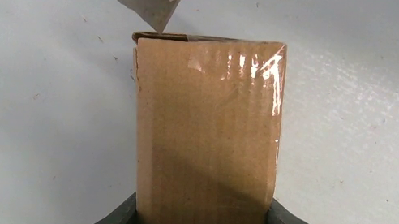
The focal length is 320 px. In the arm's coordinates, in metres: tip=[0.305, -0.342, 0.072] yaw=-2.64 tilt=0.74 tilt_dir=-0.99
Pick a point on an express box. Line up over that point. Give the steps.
Express box: pixel (206, 201)
Going straight down, the gripper lands at: (203, 192)
Offset right in the picture ≈ 0.004 m
Offset up in the picture ≈ 0.006 m (as if seen from straight overhead; perspective puts the point's pixel below the landing spot)
Picture right, in the arm's axes = (cos(yaw), sin(yaw)) = (cos(-2.64), sin(-2.64)) = (-0.877, -0.481)
Picture up, in the arm's axes = (-sin(yaw), cos(yaw)) = (0.481, -0.877)
Move = offset right * picture right + offset up * picture up = 0.004 * (-0.877, -0.481) + 0.006 * (0.481, -0.877) = (-0.001, -0.007) m
Goal = tip + move = (0.305, -0.342) + (-0.001, -0.007) = (0.304, -0.349) m
Length of the move = sqrt((-0.001)^2 + (-0.007)^2) = 0.007 m
Lined up already (within 0.02 m)? 0.007 < 0.02, so yes
